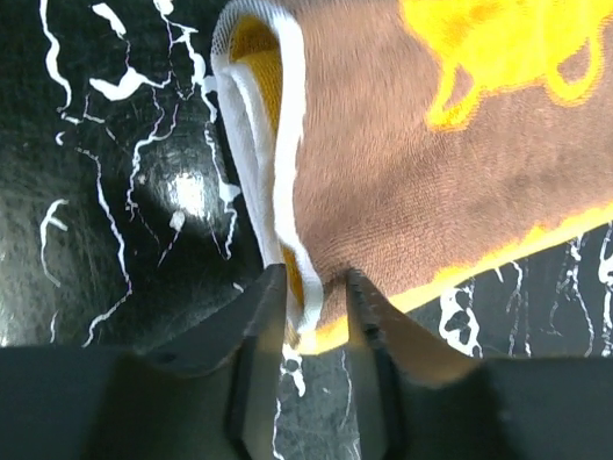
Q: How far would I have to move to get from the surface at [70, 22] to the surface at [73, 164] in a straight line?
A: 43 millimeters
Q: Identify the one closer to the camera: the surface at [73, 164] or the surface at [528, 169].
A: the surface at [73, 164]
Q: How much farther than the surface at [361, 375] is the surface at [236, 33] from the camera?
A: 42 millimeters
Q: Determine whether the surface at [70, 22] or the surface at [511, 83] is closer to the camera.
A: the surface at [70, 22]
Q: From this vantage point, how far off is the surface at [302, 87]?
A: 129 millimeters
